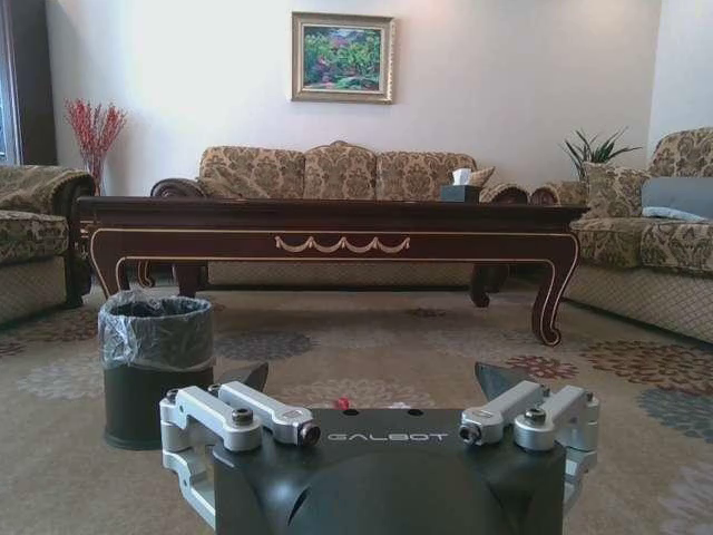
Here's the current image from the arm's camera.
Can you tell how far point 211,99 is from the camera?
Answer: 11.0 feet
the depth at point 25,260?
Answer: 5.4 feet
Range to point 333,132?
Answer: 11.3 feet
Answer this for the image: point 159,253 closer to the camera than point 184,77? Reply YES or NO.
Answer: YES
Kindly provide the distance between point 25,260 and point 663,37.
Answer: 15.1 feet
